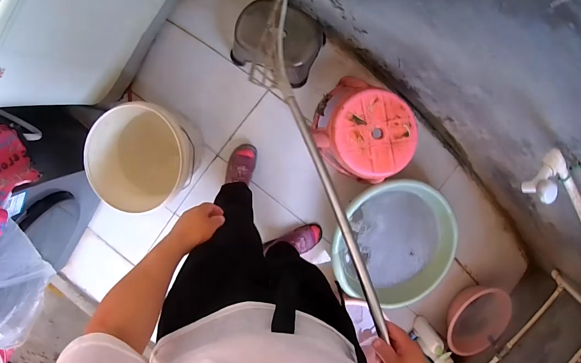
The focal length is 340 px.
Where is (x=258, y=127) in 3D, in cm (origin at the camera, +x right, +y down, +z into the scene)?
(-11.5, -19.6, 121.1)

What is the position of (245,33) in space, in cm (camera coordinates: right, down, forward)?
(-12.8, -46.3, 97.4)

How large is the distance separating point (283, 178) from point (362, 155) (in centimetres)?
35.5

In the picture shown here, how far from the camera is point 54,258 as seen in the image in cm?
104.5

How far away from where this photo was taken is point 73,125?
1322 millimetres

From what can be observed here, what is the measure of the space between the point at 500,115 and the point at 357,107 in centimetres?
40.6

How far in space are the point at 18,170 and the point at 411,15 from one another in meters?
0.97

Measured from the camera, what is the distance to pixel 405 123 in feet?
3.16

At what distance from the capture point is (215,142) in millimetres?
1213

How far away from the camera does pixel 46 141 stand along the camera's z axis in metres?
1.13

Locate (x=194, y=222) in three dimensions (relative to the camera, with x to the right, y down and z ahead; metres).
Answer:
(-0.157, 0.067, 0.535)

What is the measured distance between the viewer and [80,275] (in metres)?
1.21

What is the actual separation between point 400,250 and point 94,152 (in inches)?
44.26

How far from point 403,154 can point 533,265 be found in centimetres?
99.3

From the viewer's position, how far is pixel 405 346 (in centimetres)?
45.1

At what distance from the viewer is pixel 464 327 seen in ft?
4.36

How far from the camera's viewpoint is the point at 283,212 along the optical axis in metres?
1.25

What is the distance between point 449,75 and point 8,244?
1.16 metres
